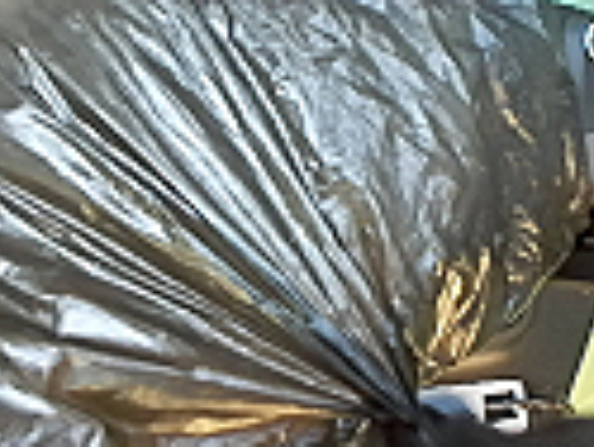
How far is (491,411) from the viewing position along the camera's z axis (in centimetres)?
45.3

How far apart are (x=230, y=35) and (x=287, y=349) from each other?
97mm

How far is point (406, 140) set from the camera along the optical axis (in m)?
0.138

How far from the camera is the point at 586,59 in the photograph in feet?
1.785

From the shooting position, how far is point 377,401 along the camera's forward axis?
0.413ft

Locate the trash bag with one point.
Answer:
[220, 178]

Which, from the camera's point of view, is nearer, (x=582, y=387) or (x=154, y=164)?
(x=154, y=164)

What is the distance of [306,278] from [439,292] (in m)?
0.045

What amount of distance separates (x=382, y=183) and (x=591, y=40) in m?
0.596

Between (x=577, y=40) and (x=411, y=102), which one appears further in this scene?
(x=577, y=40)

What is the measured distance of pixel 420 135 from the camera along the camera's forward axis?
13.9 cm

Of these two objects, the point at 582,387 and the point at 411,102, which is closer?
the point at 411,102

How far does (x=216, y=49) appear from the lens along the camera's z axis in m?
0.134

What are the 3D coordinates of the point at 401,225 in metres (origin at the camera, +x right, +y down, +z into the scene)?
(0.033, 0.001, 0.135)

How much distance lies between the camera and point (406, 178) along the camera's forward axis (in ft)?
0.448

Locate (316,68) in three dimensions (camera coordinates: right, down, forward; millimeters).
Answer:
(6, -49, 138)

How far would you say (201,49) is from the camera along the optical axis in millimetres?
134
